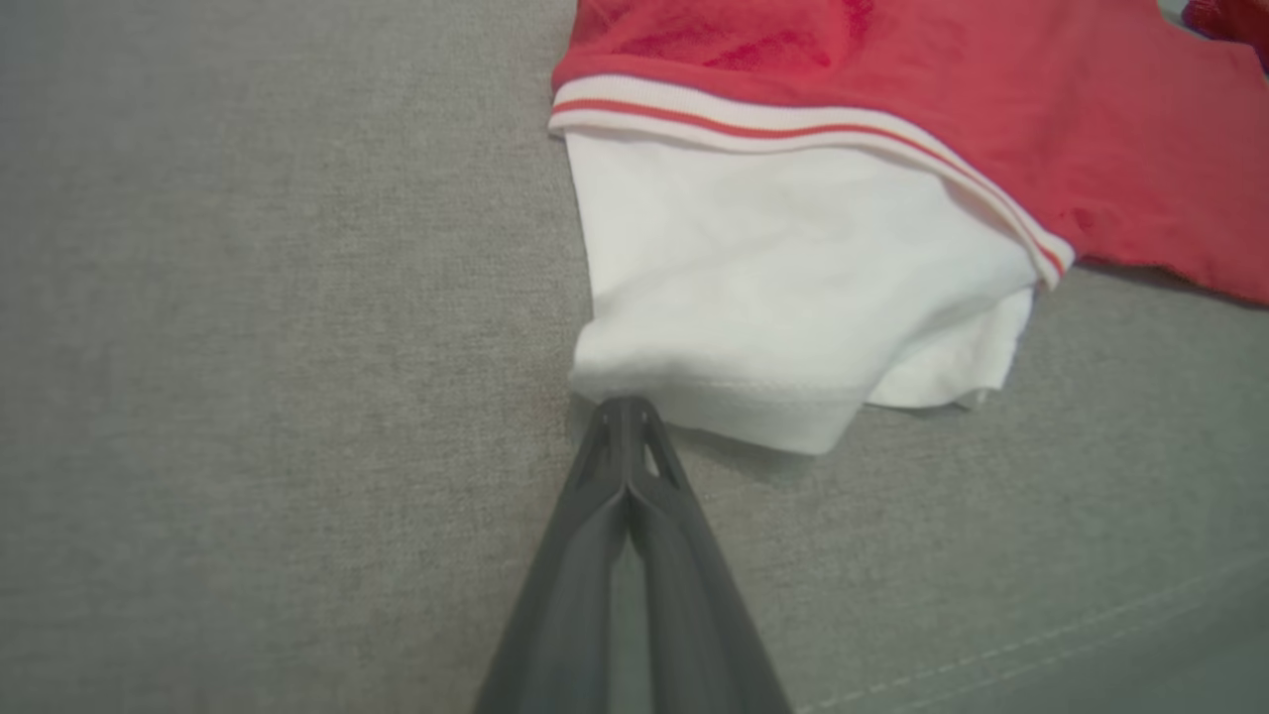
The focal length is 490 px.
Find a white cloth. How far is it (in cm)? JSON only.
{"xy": [813, 284], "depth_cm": 10.5}
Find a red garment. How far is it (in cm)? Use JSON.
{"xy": [1098, 110], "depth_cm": 19.3}
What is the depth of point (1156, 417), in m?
0.14
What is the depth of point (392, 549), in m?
0.09
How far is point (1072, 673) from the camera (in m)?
0.10
